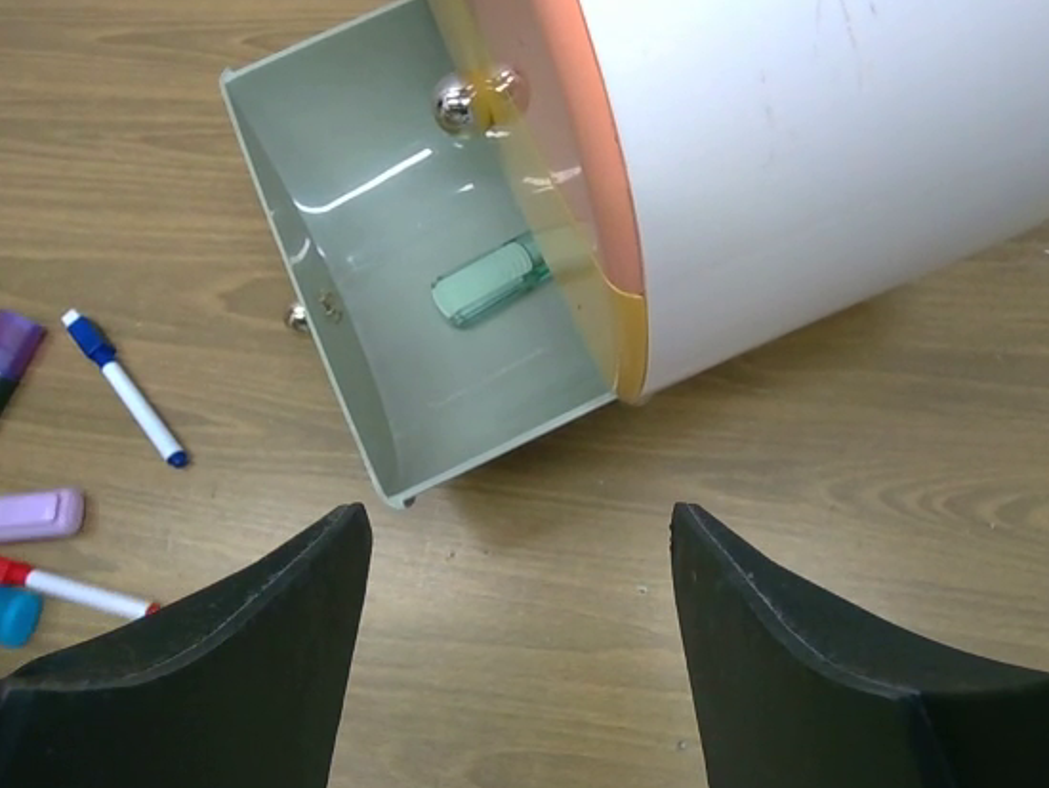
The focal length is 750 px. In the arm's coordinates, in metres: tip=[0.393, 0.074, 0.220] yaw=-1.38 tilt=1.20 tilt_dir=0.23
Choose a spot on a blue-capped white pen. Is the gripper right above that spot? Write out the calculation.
Blue-capped white pen: pixel (81, 329)
Where the gripper would land: (583, 612)
Offset right in the image ≈ -0.263 m
Offset up in the image ≈ 0.151 m
Image right, in the arm's axes = (cos(yaw), sin(yaw)) = (cos(-1.38), sin(-1.38)) = (0.190, -0.982)
Image up, in the arm's axes = (-sin(yaw), cos(yaw)) = (0.982, 0.190)
Move = offset right × image right + offset up × image up = -0.263 × (0.190, -0.982) + 0.151 × (0.982, 0.190) = (0.098, 0.287) m
New position = tip + move = (0.393, 0.074) + (0.098, 0.287) = (0.491, 0.361) m
Distance to move = √(0.098² + 0.287²) = 0.303 m
Lined up (within 0.02 m)? 0.303 ≥ 0.02, so no
